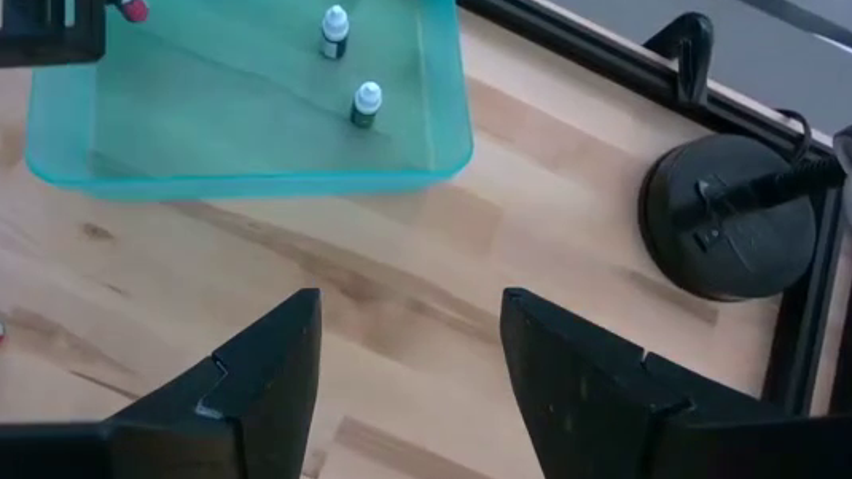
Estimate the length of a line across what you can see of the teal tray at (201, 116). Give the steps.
Physical size ≈ 25.7 cm
Opposite edges: (34, 77), (461, 62)
Size in the image = √((461 − 34)² + (77 − 62)²) = 427 px
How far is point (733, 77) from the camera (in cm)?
148.1
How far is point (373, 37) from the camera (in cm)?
39.6
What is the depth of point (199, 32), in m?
0.378
